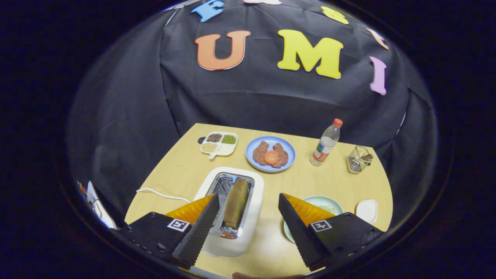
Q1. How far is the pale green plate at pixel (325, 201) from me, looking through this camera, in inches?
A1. 11.8

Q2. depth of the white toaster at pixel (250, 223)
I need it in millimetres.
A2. 154

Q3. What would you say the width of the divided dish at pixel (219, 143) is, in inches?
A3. 6.2

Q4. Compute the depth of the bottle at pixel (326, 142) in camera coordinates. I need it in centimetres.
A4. 38.2

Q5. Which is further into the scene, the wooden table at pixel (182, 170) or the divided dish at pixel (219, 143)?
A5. divided dish

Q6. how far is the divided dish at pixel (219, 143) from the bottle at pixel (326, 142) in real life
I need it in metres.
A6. 0.429

